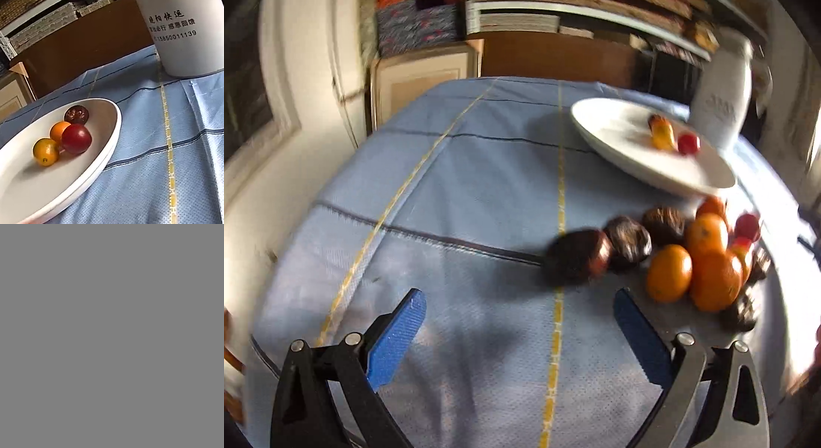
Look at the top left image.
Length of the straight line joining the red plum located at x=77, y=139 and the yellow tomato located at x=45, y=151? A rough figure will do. 47mm
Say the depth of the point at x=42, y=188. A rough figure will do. 284mm
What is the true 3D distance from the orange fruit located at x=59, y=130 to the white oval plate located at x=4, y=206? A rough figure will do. 132mm
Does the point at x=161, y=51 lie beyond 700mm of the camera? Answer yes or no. No
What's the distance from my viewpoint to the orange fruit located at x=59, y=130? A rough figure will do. 332mm
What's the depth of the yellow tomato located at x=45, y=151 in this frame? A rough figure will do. 307mm
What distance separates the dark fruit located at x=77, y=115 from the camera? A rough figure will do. 367mm
